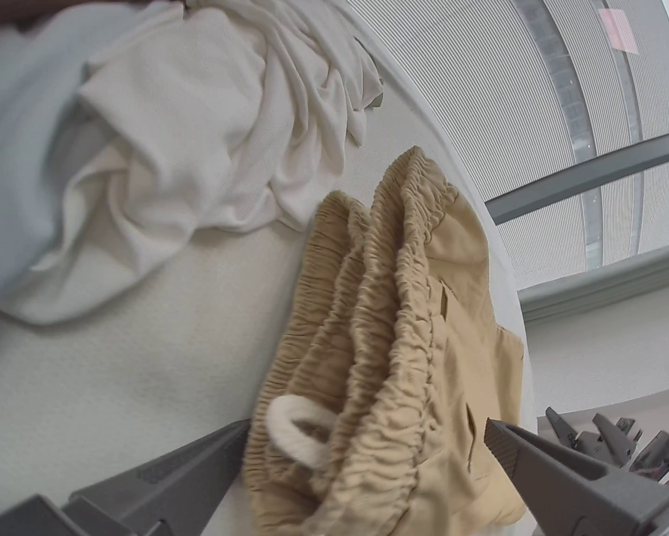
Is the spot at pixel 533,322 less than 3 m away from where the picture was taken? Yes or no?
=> yes
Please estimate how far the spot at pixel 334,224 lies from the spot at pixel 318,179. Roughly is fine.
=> ~0.03 m
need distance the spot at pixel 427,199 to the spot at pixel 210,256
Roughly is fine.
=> ~0.09 m
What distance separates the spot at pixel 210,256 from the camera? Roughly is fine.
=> ~0.09 m
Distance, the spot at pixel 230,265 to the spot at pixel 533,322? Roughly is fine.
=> ~2.24 m
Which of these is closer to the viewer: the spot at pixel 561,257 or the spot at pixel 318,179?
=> the spot at pixel 318,179
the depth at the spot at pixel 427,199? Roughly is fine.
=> ~0.10 m
